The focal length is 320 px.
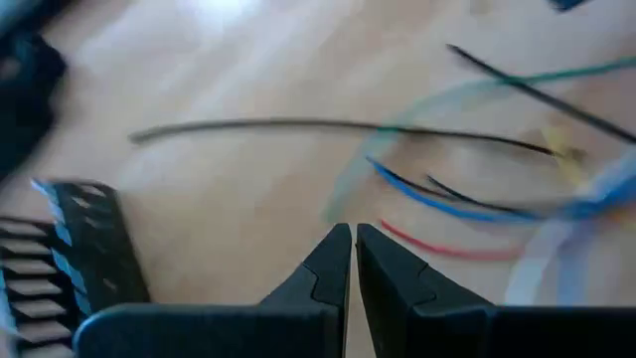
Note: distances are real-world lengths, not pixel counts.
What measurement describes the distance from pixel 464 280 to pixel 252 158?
15.8 centimetres

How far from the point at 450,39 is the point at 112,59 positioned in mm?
282

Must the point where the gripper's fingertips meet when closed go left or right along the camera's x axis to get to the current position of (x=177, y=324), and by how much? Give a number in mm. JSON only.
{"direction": "left", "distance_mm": 26}

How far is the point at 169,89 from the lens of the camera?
0.262 metres

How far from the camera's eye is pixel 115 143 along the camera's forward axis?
0.841 ft

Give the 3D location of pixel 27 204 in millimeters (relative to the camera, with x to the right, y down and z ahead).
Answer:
(-234, 18, 255)

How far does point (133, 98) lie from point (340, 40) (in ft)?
0.578

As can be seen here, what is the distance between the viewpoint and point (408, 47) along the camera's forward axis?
0.233m

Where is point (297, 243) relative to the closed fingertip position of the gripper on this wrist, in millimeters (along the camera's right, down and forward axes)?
(-25, 21, 99)

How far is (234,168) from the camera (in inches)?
9.11

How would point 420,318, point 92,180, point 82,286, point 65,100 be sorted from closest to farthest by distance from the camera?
point 420,318 → point 82,286 → point 92,180 → point 65,100

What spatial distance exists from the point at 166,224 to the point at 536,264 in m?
0.238

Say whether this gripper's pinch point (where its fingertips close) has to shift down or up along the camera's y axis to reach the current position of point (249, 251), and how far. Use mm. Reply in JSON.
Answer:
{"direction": "down", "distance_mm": 27}

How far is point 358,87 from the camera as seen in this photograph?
0.232 m

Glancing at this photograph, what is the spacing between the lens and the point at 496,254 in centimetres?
18.6

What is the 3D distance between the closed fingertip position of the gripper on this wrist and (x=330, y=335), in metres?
0.075

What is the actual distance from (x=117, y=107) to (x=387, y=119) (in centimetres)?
22.0

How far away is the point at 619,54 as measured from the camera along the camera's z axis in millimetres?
205

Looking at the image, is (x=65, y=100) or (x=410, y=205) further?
(x=65, y=100)

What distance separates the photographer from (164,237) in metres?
0.226

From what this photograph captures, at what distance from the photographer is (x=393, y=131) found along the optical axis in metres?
0.218

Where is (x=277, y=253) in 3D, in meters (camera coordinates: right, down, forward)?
(-0.027, 0.046, 0.209)

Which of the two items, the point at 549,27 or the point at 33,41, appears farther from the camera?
the point at 33,41

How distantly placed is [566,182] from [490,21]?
0.405ft

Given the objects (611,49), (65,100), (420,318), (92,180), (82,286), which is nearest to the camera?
(420,318)

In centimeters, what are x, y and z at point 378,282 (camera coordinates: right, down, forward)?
(1.4, 2.4, 7.6)

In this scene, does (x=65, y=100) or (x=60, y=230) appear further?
(x=65, y=100)
